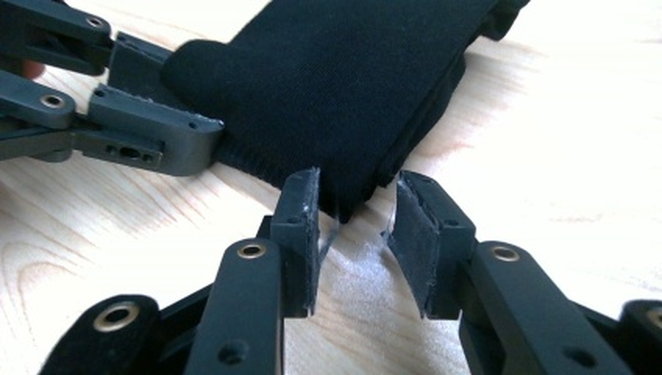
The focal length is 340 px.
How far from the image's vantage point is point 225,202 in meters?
0.126

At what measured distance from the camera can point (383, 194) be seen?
120mm

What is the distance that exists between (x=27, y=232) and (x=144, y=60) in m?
0.080

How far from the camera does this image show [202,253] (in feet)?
0.380

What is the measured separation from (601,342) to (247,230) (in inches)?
3.87

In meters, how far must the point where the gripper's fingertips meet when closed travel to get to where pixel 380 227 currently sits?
0.011

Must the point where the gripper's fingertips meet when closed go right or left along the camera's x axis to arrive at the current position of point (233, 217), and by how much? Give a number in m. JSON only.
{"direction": "left", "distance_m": 0.044}

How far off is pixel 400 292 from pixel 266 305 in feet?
0.194

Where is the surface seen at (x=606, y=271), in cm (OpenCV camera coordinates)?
(8.1, 2.5, 9.8)

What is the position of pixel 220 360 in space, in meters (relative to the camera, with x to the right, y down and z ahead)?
(-0.015, 0.023, 0.045)

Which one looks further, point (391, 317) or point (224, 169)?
point (224, 169)

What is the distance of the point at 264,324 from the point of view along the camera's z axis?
1.95 inches

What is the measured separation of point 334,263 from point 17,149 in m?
0.092

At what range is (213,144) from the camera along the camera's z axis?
4.87 inches

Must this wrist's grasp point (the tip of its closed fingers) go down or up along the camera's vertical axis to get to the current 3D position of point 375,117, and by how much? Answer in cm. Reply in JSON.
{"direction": "up", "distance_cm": 2.8}

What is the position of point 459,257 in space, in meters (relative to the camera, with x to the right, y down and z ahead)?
(0.027, 0.014, 0.070)

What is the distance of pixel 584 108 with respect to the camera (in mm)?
131

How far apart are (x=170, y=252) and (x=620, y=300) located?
139mm

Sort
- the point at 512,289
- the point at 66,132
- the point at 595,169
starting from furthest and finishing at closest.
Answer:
the point at 595,169, the point at 66,132, the point at 512,289

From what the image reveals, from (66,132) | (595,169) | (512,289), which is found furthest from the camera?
(595,169)

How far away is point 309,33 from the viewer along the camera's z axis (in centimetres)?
12.2

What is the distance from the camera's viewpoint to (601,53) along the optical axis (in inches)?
5.71

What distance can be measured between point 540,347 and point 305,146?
8.2 cm

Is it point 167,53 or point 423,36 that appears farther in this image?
point 167,53

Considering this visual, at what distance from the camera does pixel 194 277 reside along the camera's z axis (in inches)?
4.39

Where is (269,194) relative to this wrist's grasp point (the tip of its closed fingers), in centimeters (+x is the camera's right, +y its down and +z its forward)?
(-3.1, -0.4, 1.3)

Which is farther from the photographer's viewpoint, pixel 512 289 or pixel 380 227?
pixel 380 227
